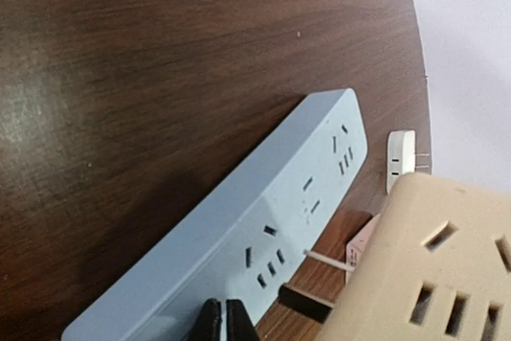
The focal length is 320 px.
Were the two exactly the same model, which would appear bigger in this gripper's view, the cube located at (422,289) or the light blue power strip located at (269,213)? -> the cube
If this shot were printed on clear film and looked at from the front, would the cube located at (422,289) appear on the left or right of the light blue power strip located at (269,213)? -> right
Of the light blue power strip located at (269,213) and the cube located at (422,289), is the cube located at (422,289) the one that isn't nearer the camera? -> no
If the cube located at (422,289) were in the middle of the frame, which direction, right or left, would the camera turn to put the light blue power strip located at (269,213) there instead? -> left
